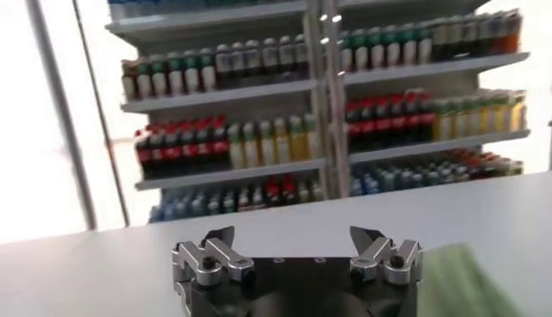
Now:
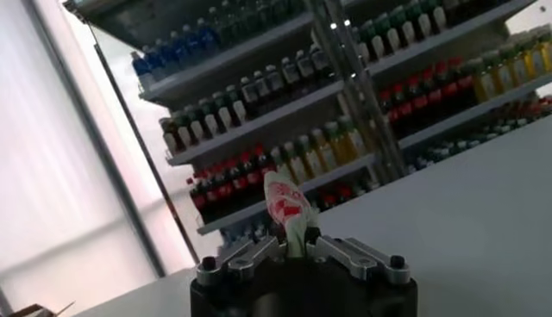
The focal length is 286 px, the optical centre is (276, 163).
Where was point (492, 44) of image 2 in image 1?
[461, 91]
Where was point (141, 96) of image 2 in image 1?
[107, 26]
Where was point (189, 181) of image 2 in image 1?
[137, 132]
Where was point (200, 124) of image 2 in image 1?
[164, 78]
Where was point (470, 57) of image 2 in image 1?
[439, 96]
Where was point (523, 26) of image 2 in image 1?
[490, 83]
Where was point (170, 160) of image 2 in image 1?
[123, 105]
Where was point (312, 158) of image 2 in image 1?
[268, 146]
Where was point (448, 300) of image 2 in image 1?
out of view
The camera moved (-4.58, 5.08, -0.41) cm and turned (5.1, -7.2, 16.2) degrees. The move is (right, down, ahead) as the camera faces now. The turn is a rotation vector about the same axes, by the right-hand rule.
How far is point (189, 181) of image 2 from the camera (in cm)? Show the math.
Same point in image 1: (137, 132)
Lens distortion: small
Without the rotation = (137, 132) rotated by (-5.1, 7.2, -16.2) degrees = (179, 191)
Parallax in x = 179 - 189 = -10 px
Pixels from centre = 179 - 276 = -97 px
Depth = (focal length * move right - pixels from centre * move ahead) / parallax = (286 * (-4.58) - (-97) * (-0.41)) / (-10) = (-1309.88 - 39.77) / (-10) = -1349.65 / (-10) = 135.0 cm
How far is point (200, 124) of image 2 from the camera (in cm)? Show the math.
Same point in image 1: (164, 78)
Lens distortion: small
Without the rotation = (164, 78) rotated by (-5.1, 7.2, -16.2) degrees = (190, 135)
Parallax in y = 135 - 124 = 11 px
Pixels from centre = 135 - 163 = -28 px
Depth = (focal length * move down - pixels from centre * move ahead) / parallax = (286 * 5.08 - (-28) * (-0.41)) / 11 = (1452.88 - 11.48) / 11 = 1441.4 / 11 = 131.0 cm
